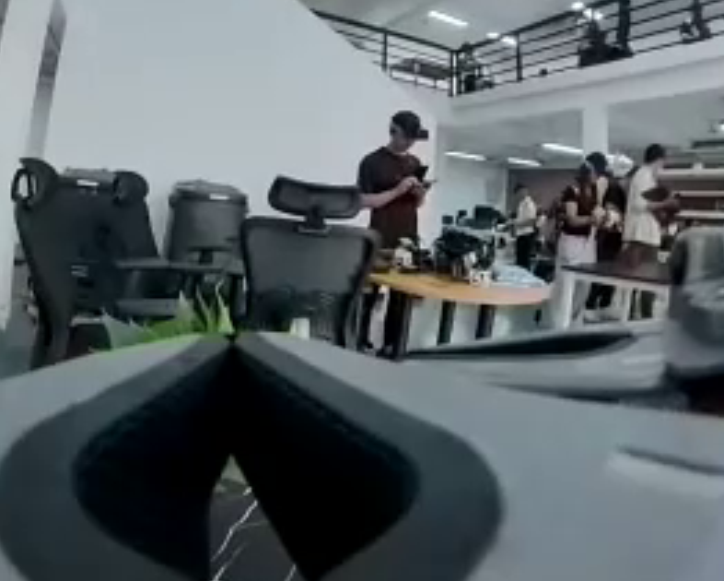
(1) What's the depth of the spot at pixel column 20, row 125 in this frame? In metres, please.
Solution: About 1.875 metres from the camera.
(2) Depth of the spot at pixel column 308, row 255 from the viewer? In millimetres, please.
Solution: Its depth is about 1608 millimetres.
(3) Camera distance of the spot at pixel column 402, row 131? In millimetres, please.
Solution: It's about 2550 millimetres away.
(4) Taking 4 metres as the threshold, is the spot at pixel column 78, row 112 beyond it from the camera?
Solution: Nope.
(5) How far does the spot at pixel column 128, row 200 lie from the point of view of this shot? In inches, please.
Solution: About 75.3 inches from the camera.
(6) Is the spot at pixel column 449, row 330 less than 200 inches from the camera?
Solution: Yep.
